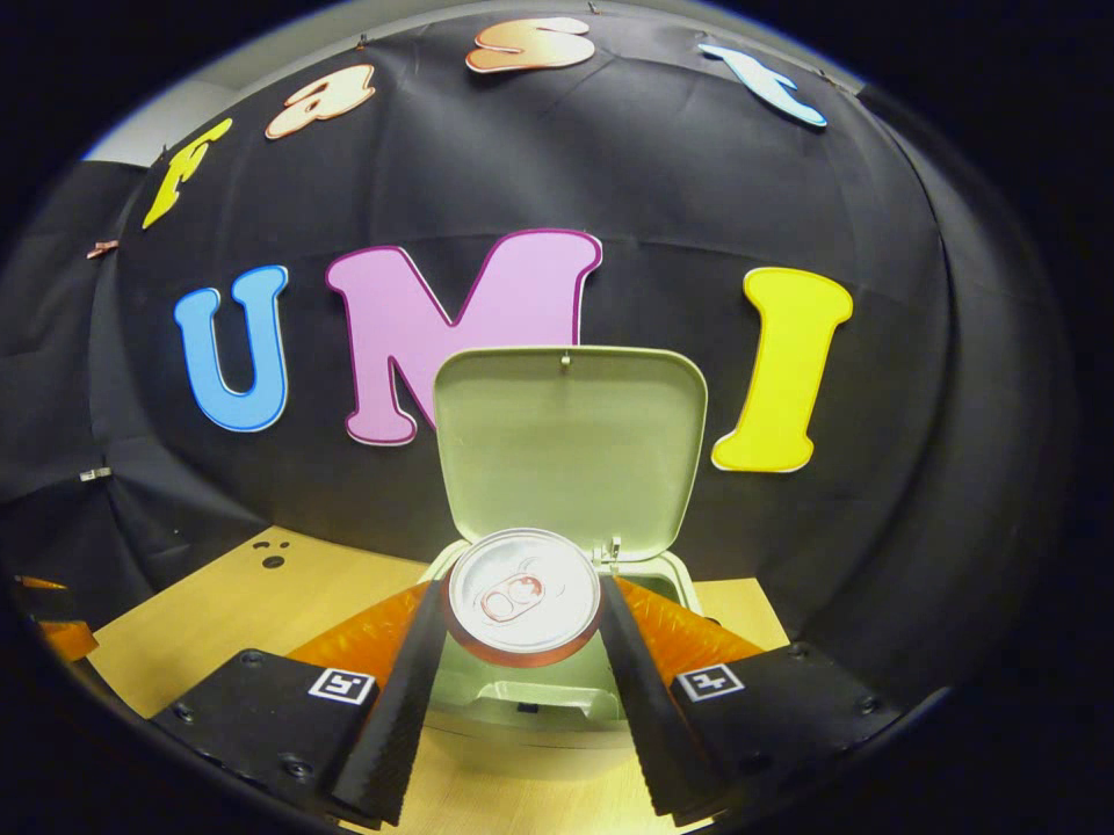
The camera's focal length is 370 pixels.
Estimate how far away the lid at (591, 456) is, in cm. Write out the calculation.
Physical size ≈ 19.3 cm
Edges: (440, 456), (699, 456)
Size in pixels = 699 - 440 = 259 px
Depth = focal length × physical size / size in pixels = 370 × 19.3 / 259 = 27.6 cm
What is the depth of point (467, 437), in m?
0.275
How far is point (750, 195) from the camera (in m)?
0.280
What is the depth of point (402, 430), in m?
0.476
